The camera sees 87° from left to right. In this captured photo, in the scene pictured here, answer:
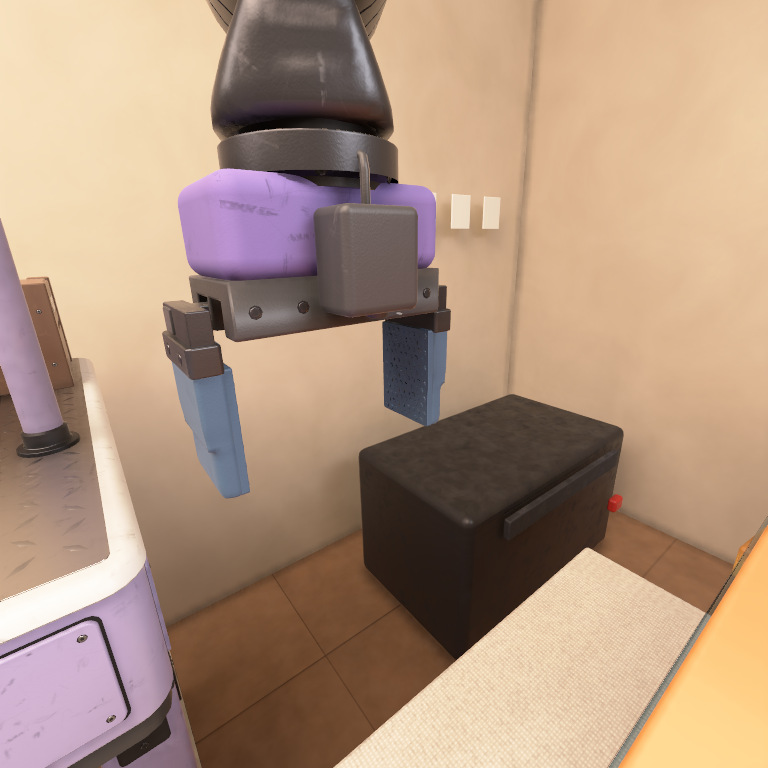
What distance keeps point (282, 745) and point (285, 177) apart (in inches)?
50.38

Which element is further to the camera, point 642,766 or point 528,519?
point 528,519

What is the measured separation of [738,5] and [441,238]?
3.427ft

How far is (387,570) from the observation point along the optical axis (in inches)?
52.91

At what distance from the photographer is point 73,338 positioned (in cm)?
96.3

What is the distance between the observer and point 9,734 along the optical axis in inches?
9.10

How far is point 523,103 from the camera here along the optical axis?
168.1 cm

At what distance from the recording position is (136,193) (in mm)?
969

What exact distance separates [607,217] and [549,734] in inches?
66.80

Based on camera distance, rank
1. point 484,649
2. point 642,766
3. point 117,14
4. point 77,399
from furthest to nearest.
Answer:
point 117,14
point 77,399
point 484,649
point 642,766

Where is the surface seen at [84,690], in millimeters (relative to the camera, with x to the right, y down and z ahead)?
(-187, 191, 251)

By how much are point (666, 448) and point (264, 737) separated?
1.633m

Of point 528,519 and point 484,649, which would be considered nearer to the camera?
point 484,649

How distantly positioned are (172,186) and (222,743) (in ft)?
4.519

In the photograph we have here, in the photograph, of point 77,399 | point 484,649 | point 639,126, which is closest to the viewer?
point 484,649

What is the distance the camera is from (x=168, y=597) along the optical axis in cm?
126.6

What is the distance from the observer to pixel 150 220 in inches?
39.31

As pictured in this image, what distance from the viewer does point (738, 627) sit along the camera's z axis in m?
0.169

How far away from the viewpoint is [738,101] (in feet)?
3.962

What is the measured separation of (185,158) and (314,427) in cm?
87.8

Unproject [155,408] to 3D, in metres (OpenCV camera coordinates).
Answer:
(-0.630, 0.068, 1.110)

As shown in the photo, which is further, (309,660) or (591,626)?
(309,660)

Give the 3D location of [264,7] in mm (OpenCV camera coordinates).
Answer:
(-35, -111, 119)
